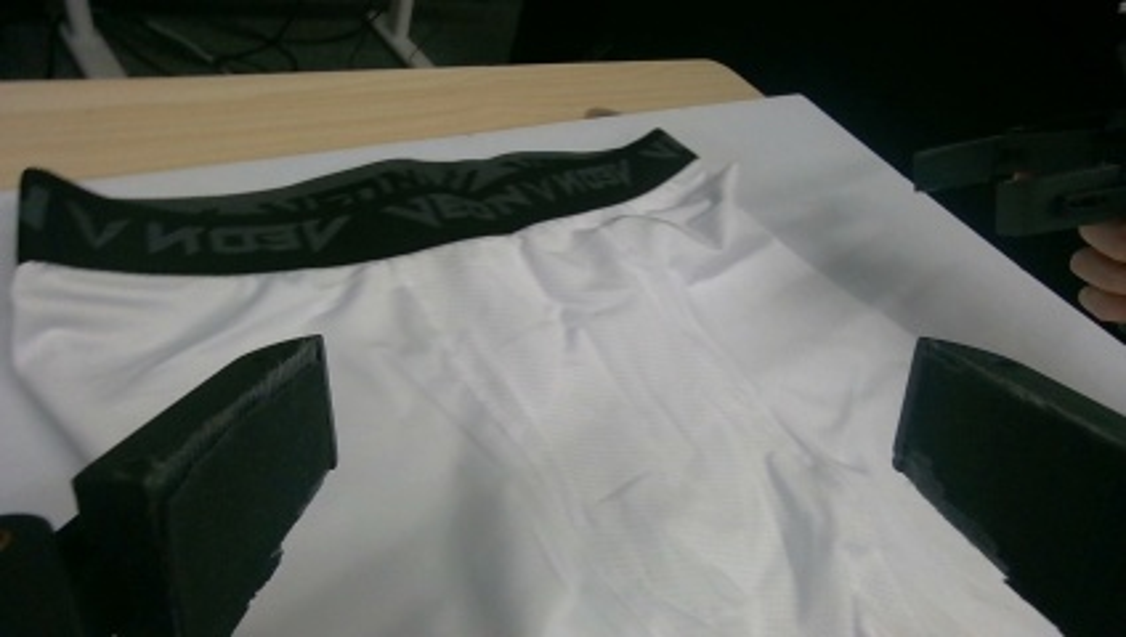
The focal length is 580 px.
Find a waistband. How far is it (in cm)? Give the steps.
Pixel: (346, 218)
Edges: (20, 228), (651, 190)
Size in the image = sqrt((651 - 20)**2 + (228 - 190)**2) = 632 px
Physical size ~ 28.4 cm
Distance from the camera = focal length * physical size / size in the image = 580 * 28.4 / 632 = 26.1 cm
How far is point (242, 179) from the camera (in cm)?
24.3
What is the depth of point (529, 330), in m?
0.24
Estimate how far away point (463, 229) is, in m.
0.27
